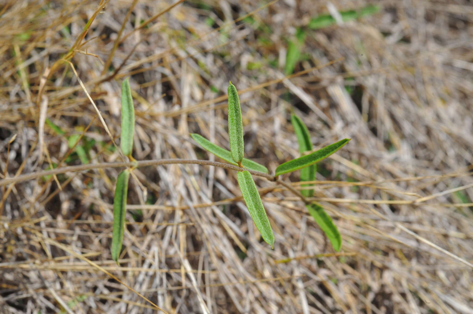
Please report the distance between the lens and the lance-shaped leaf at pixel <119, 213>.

~214 millimeters

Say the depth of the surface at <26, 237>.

~294 millimeters

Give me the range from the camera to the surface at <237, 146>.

~205 millimeters

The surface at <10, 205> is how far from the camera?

~303 millimeters

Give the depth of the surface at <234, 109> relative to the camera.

~204 millimeters

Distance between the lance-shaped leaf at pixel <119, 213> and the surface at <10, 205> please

~136 millimeters

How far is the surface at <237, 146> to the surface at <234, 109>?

~18 millimeters

